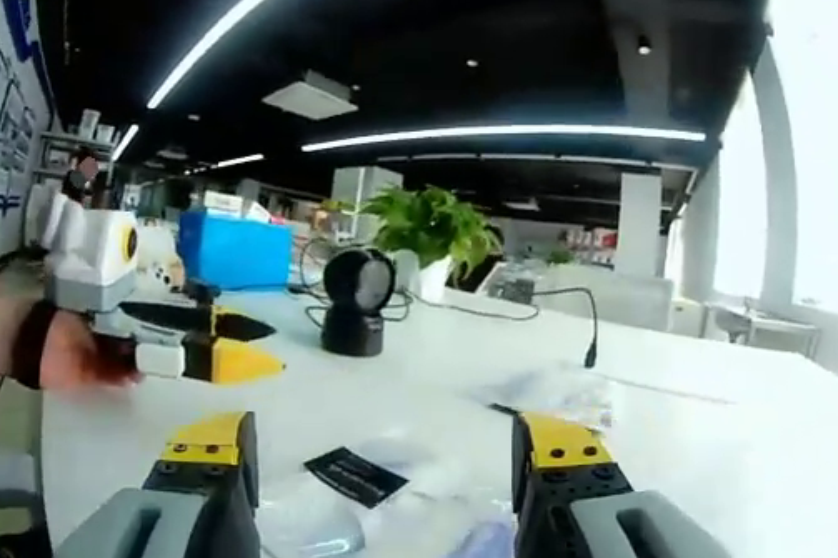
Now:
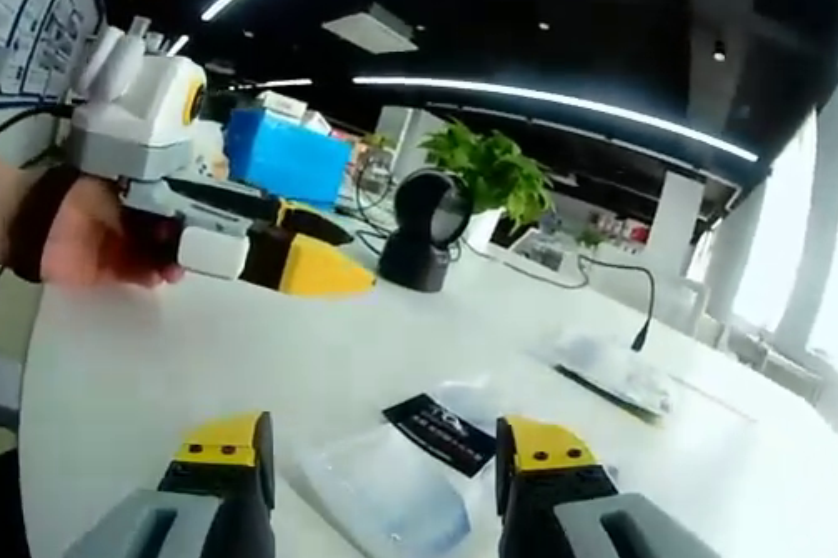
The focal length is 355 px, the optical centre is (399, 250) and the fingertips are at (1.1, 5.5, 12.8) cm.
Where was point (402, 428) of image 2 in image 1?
[319, 475]
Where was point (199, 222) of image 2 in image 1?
[146, 339]
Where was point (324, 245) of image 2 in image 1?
[241, 344]
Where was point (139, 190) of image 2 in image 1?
[101, 319]
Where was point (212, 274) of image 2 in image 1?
[162, 375]
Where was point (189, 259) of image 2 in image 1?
[144, 366]
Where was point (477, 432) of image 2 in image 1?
[386, 473]
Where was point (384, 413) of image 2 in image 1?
[304, 465]
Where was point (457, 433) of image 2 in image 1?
[367, 476]
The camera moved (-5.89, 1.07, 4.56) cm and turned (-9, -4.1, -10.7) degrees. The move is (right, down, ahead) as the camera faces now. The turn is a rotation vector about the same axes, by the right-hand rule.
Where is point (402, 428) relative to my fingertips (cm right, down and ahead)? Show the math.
Match in image 1: (319, 475)
Lens distortion: too large to triangulate
Estimated depth ≈ 15.3 cm
Right of the camera ≈ 0.2 cm
Down from the camera ≈ 8.5 cm
From the fingertips = (right, down, depth) - fingertips = (0.2, 8.5, 15.3) - (1.1, 5.5, 12.8) = (-0.9, 3.0, 2.5) cm
Between the fingers? no
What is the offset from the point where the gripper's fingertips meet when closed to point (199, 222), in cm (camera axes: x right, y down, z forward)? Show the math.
Match in image 1: (146, 339)
Lens distortion: too large to triangulate
Estimated depth ≈ 14.4 cm
Right of the camera ≈ -9.2 cm
Down from the camera ≈ -1.3 cm
From the fingertips = (right, down, depth) - fingertips = (-9.2, -1.3, 14.4) - (1.1, 5.5, 12.8) = (-10.3, -6.8, 1.6) cm
Between the fingers? no
